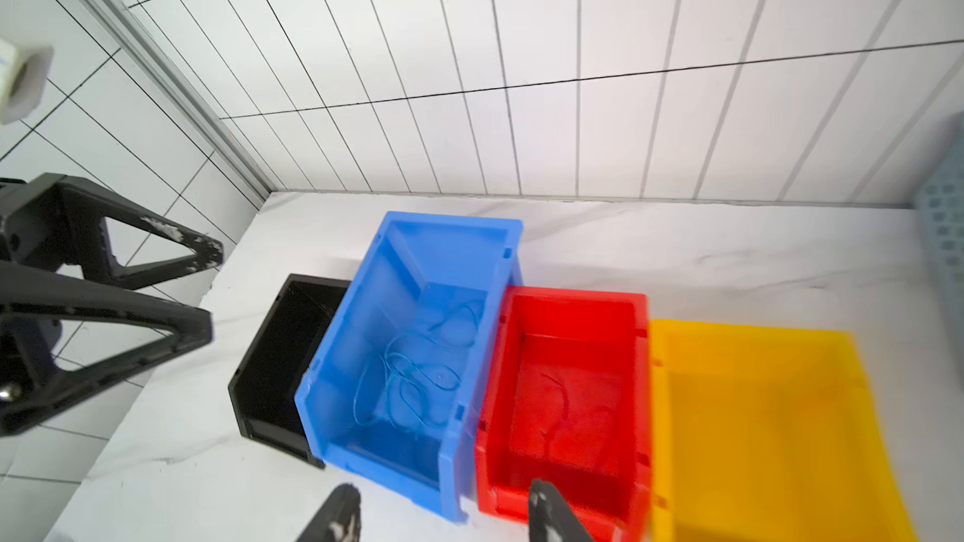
Q: After turning this image 90 degrees to the right, is the yellow bin at (784, 534) in the bottom or top half?
Options: bottom | top
A: bottom
Q: Viewed in portrait after an anticlockwise quarter-turn, does the black bin at (274, 365) lie toward the bottom or top?
Options: top | bottom
A: bottom
Q: With x growing to the right, is centre_x minus the yellow bin at (784, 534)'s x less than zero?
Options: yes | no
A: yes
